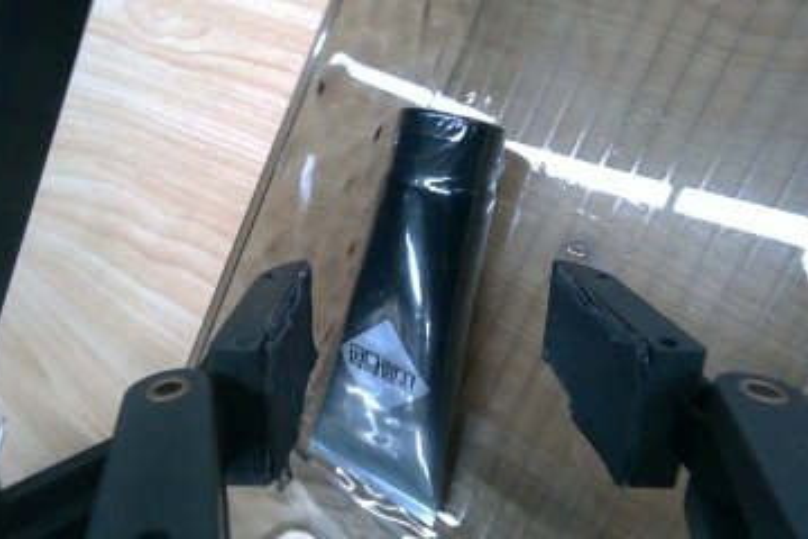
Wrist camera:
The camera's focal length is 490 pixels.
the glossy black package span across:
43 mm
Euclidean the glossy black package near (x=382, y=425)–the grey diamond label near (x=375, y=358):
27 mm
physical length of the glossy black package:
144 mm
